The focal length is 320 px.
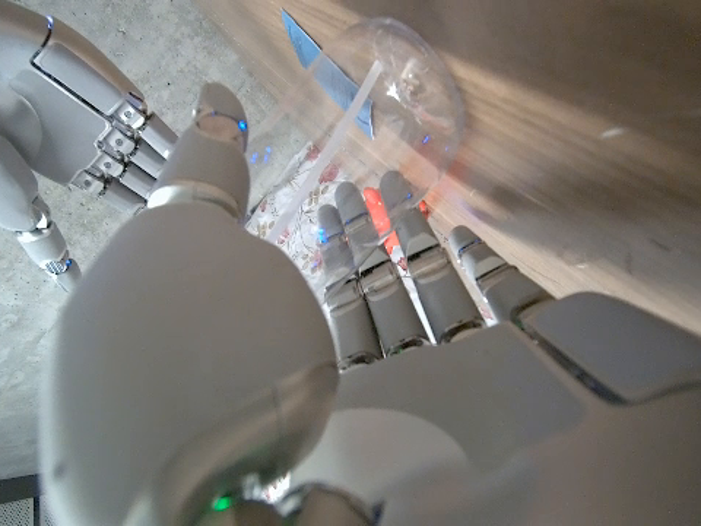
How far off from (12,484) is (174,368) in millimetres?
1775

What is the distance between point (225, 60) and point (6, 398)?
1.116m

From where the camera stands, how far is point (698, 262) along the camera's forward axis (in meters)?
0.079

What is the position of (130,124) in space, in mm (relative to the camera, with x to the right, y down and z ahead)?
(-163, -94, 241)

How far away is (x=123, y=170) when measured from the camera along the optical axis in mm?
257

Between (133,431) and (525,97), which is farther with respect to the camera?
(525,97)

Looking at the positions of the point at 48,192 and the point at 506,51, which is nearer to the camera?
the point at 506,51

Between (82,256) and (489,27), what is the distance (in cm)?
104.2

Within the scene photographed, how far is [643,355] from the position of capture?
0.187ft

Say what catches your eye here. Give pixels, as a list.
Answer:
- clear bottle (399, 100)

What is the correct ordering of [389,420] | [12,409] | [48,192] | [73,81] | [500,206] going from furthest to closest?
[12,409]
[48,192]
[73,81]
[500,206]
[389,420]

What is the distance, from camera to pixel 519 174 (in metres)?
0.117

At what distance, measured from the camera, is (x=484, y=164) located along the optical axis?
13.4cm

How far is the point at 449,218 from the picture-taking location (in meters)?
0.253

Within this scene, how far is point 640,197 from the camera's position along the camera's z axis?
79 millimetres

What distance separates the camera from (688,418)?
0.047 m

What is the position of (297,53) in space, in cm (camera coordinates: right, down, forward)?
(-4.0, -14.3, 24.5)

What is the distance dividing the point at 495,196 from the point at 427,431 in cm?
12.1
